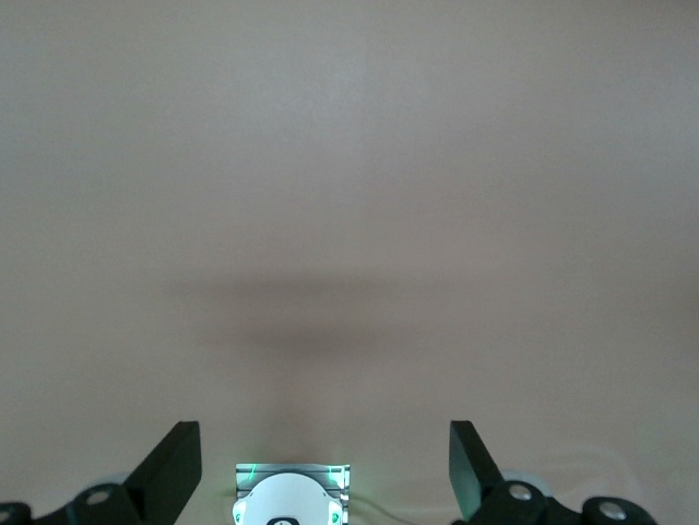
1. In terms of distance from the camera, does the point at (646,278) exceed the point at (353,69)? Reply YES or NO.
YES
2. For this image, determine the depth of the point at (367,217).
63.1 centimetres
3. How far into the scene is the point at (9,200), counting from the camera?
59.4 centimetres
4. How far back from the lens is the point at (309,248)?
63.7 centimetres
5. Where along the depth axis is the point at (301,45), counting from the camera?
56.8 centimetres
6. Guess how far the point at (83,220) is from the lens.
60.7 centimetres
7. From the point at (309,248), how far is the point at (367,217)?
9.9 centimetres
